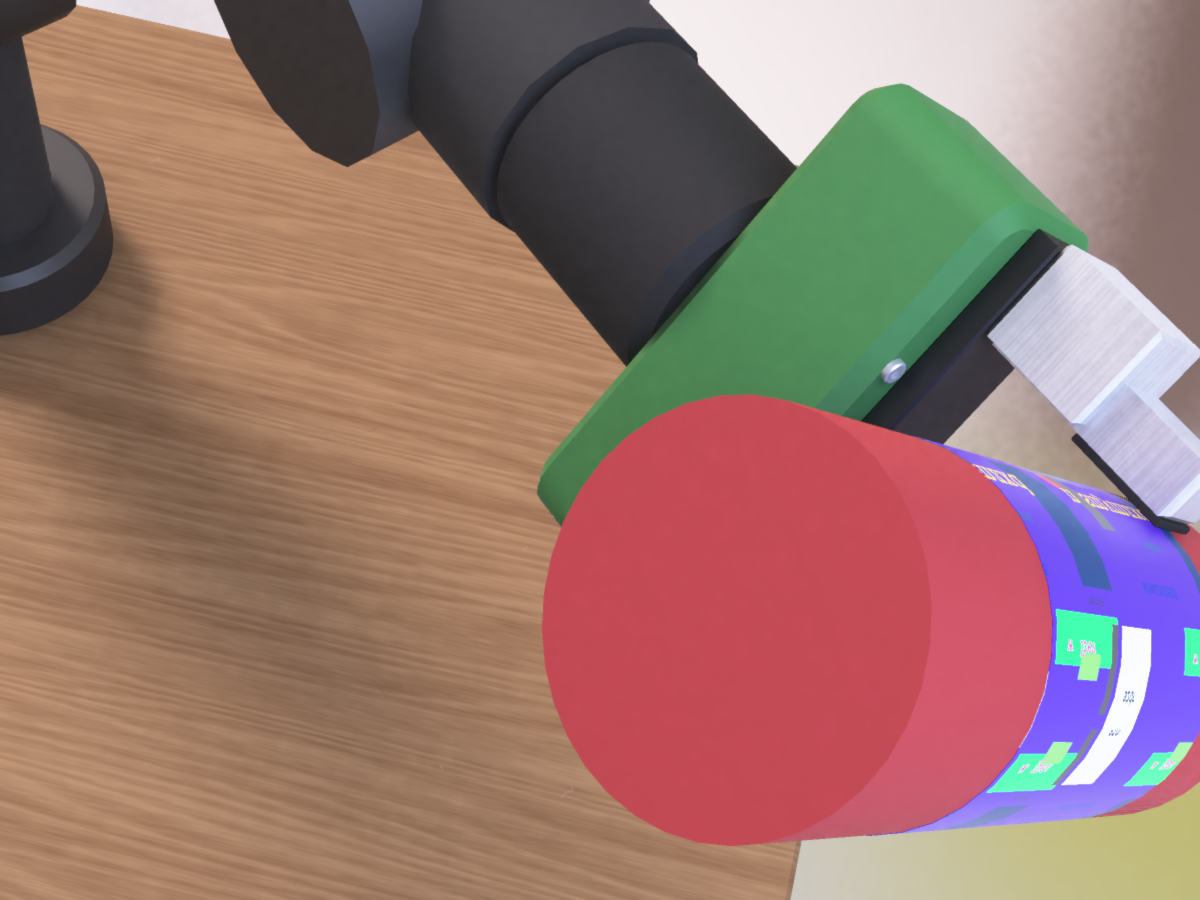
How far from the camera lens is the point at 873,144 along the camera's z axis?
37.5 centimetres

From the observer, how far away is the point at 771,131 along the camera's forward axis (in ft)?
6.54

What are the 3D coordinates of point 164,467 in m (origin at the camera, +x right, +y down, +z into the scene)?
(-0.171, 0.007, 0.805)

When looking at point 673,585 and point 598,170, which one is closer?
point 673,585

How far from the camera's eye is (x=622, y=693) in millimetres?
280

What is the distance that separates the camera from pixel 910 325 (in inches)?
14.51

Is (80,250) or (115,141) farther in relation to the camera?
(115,141)

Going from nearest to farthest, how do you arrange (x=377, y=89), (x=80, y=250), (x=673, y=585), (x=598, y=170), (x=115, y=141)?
(x=673, y=585), (x=598, y=170), (x=377, y=89), (x=80, y=250), (x=115, y=141)

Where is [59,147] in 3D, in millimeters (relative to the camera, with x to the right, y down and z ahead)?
(-225, -126, 850)

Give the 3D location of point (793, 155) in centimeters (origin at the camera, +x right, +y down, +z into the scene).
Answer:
(18.7, -28.4, 197.7)

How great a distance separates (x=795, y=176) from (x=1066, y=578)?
4.58 inches

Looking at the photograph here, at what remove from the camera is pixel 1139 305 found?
36.0cm

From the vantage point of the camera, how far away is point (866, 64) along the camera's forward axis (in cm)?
205.6

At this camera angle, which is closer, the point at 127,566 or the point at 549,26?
the point at 549,26

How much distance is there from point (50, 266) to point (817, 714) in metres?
0.61

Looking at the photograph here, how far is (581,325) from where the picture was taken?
2.826ft

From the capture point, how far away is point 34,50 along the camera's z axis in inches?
36.59

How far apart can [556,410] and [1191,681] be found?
0.51 meters

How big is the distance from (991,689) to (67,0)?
1.844ft

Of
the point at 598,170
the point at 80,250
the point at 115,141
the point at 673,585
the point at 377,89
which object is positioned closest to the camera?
the point at 673,585

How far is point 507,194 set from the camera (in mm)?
424

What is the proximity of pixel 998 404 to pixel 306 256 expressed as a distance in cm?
106.4
